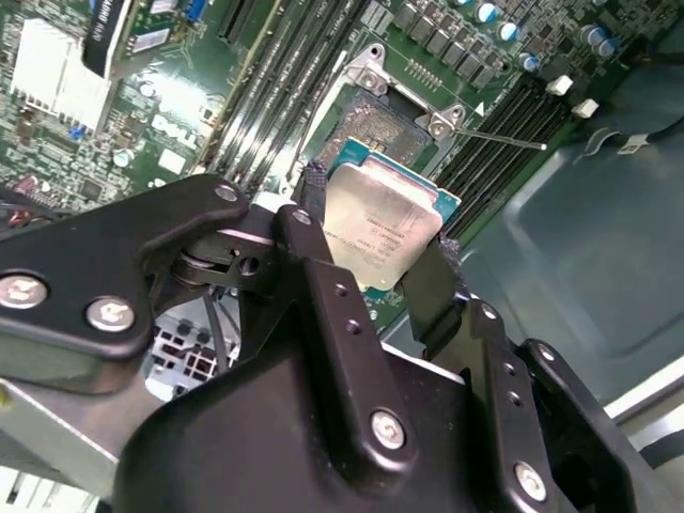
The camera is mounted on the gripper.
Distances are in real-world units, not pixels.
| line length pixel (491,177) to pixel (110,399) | 237 mm |
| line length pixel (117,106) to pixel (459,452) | 246 mm |
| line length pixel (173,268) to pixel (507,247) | 204 mm |
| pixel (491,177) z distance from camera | 253 mm |
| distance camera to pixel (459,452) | 74 mm |
